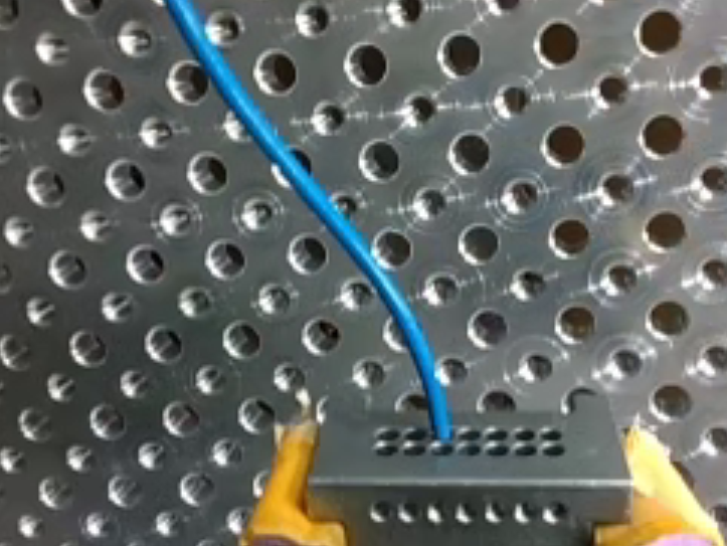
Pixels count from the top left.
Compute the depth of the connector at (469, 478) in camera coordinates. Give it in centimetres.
11.8
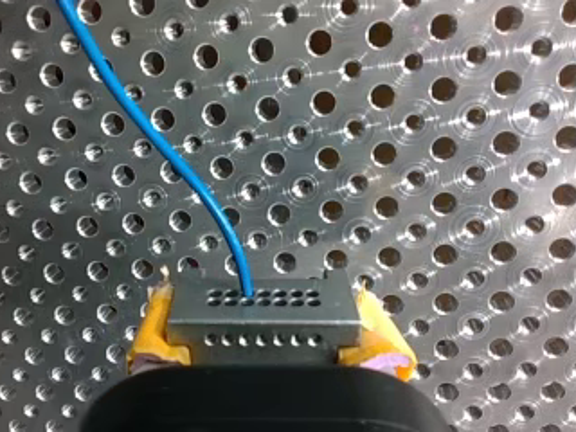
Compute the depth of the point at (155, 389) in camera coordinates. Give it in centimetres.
8.4
